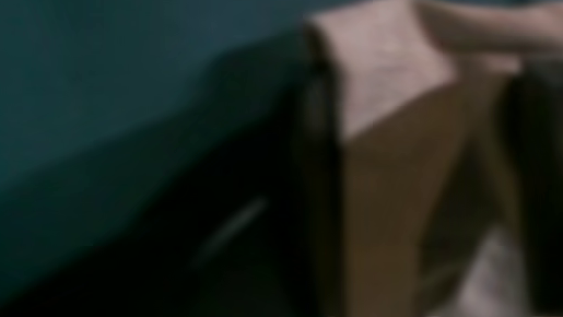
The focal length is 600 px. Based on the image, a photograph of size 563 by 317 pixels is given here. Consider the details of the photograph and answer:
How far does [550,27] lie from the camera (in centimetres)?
10.0

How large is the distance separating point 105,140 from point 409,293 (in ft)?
0.20

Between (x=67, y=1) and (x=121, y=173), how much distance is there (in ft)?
0.10

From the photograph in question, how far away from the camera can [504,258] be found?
101mm

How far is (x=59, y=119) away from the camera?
0.12 meters

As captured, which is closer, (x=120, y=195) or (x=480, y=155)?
(x=480, y=155)

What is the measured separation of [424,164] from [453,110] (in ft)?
0.04

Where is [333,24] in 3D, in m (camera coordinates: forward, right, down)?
(0.107, 0.010, -0.024)

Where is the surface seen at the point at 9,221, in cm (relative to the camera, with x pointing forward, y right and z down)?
(12.6, -4.7, 1.1)

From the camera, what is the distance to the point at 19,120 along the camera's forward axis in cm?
12.3

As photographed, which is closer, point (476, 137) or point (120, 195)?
point (476, 137)

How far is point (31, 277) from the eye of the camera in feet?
0.42

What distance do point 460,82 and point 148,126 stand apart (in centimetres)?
5.7

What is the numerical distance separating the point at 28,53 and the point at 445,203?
78 millimetres

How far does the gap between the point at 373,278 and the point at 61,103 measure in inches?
2.50

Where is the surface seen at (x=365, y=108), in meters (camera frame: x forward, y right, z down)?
(0.103, 0.015, -0.009)

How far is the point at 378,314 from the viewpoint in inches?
4.24

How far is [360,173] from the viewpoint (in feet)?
0.34

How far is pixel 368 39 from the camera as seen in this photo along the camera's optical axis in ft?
0.34

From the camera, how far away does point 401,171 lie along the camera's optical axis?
0.336ft
